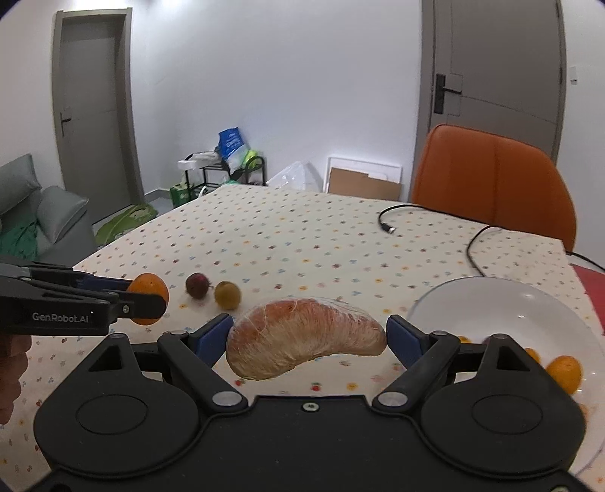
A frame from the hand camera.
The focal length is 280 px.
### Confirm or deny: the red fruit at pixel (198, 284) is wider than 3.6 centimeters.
no

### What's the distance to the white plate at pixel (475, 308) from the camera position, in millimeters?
about 225 millimeters

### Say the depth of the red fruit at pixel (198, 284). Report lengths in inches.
about 10.4 inches

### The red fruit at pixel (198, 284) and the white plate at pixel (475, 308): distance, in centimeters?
about 26.6 centimeters

